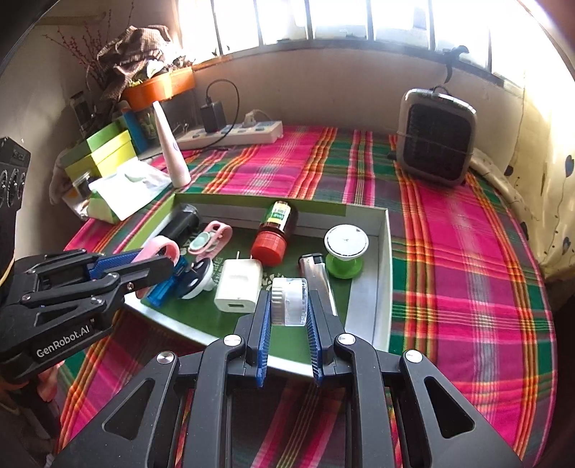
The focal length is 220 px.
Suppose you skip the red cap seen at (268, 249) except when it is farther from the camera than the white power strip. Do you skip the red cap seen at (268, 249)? Yes
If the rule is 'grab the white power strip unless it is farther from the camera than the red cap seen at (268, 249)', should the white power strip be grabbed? No
